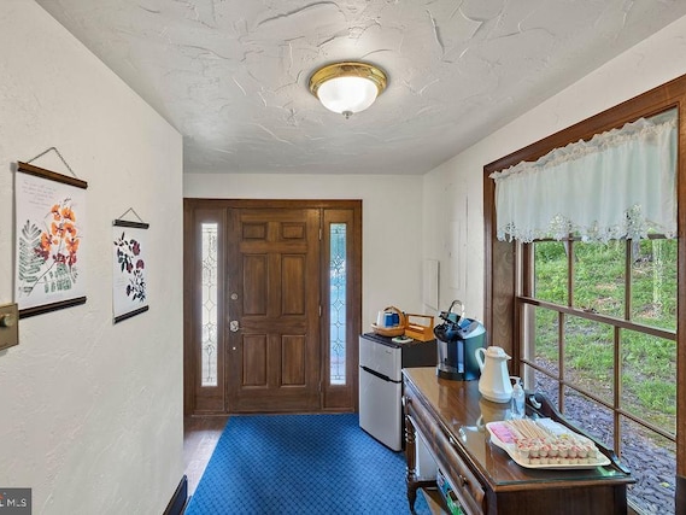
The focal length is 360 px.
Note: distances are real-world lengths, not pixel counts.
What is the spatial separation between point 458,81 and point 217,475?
2.80m

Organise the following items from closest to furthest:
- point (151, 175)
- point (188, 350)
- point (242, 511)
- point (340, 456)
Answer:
point (151, 175), point (242, 511), point (340, 456), point (188, 350)

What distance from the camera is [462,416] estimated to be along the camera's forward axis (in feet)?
5.03

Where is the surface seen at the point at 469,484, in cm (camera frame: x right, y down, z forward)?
(44, 79, 126)

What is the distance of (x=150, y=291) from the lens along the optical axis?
5.90ft

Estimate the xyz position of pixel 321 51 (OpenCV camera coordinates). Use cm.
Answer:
(-8, -73, 127)

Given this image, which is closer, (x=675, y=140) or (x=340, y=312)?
(x=675, y=140)

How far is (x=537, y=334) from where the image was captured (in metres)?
2.09

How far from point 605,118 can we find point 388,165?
6.00ft

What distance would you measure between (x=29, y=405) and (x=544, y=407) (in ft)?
6.26

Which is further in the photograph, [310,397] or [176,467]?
[310,397]

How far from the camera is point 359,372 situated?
10.3 ft

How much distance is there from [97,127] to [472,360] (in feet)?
6.66

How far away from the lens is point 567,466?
117 cm

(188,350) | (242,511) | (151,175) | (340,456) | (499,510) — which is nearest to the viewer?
(499,510)

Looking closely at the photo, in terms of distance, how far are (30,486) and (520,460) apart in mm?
1493

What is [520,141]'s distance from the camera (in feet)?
6.33

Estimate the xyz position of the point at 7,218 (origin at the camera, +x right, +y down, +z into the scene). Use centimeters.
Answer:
(-89, -10, 93)

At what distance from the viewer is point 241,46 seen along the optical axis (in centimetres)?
122

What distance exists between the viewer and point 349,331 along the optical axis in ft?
11.4

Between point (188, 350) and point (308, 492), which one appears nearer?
point (308, 492)

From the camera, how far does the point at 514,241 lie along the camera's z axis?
221 centimetres

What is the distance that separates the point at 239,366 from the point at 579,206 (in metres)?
2.98
